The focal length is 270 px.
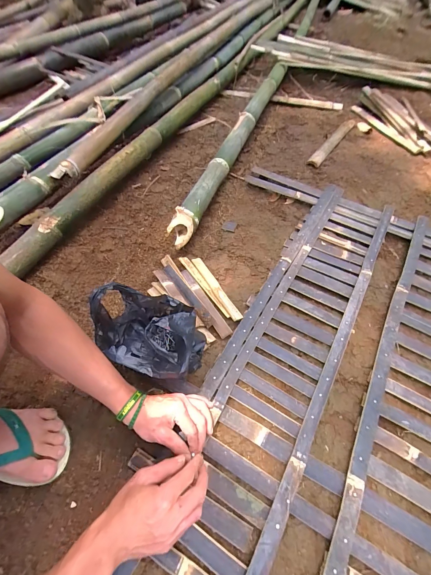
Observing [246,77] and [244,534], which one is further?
[246,77]

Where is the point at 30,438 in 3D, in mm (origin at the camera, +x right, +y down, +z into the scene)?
(-306, 250, 440)

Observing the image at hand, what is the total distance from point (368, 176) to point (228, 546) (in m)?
1.048

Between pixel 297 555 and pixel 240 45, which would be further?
pixel 240 45

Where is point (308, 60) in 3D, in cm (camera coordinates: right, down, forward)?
(46.3, -113.3, 133.0)

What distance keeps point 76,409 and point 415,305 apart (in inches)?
30.31

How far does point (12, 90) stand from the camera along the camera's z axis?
1.218 metres

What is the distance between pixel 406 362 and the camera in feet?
1.814

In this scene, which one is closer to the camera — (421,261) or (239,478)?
(239,478)

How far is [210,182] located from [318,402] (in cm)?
61.9

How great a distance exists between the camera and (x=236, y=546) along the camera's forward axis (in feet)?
1.301

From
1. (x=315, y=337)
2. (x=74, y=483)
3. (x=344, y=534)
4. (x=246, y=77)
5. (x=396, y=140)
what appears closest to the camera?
(x=344, y=534)

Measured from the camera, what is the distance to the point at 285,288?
63.9 cm

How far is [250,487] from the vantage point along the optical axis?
0.434 m

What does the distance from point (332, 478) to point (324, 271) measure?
17.11 inches

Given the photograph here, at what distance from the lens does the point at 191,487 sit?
365mm

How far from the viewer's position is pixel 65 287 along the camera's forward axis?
65.0 cm

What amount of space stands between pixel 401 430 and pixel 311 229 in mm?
499

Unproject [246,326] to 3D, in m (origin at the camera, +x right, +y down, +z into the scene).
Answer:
(0.067, 0.085, 0.571)

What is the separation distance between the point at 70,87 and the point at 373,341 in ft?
5.188

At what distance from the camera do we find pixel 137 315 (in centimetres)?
50.0

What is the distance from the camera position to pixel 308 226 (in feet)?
2.458

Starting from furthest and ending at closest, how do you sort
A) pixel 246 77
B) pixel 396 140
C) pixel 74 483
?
pixel 246 77 → pixel 396 140 → pixel 74 483
